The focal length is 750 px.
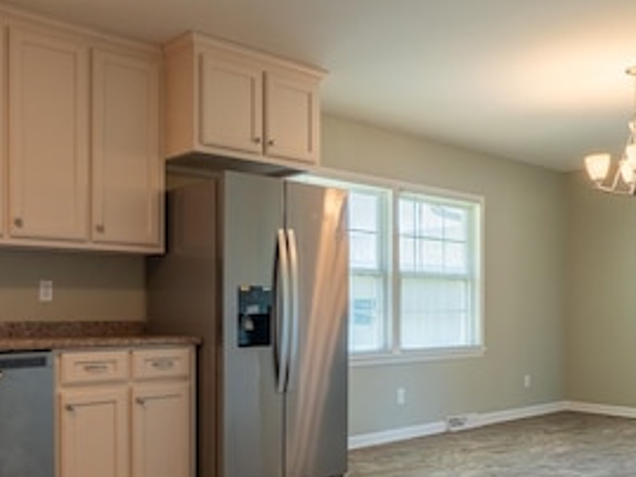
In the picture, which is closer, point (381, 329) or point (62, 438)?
point (62, 438)

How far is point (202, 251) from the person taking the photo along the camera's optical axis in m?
3.96

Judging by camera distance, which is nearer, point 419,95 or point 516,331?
point 419,95

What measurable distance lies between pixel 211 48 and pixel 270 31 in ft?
1.10

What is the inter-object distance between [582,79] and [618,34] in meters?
0.75

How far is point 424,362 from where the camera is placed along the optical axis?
6.15m

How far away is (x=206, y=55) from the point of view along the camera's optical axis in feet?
13.4

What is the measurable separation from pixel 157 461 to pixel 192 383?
17.8 inches

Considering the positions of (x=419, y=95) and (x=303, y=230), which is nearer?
(x=303, y=230)

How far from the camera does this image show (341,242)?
4.51 metres

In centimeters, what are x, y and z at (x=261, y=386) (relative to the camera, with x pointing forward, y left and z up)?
(397, 31, -81)

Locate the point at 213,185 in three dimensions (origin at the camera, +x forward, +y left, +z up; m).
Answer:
(3.94, 0.55, 0.27)

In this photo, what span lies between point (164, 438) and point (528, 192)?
4944 millimetres

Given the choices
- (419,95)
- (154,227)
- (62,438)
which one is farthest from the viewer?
(419,95)

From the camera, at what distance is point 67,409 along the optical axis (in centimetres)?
337

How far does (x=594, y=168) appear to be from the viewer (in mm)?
4771

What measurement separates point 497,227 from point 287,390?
3620 mm

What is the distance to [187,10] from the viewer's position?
3.74 m

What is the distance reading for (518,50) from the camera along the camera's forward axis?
435 centimetres

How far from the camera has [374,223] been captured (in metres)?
5.90

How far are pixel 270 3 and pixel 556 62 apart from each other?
71.8 inches

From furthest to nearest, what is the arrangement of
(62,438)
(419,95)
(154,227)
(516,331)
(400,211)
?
(516,331), (400,211), (419,95), (154,227), (62,438)

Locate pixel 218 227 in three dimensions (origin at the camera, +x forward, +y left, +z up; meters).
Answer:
(3.89, 0.52, 0.04)
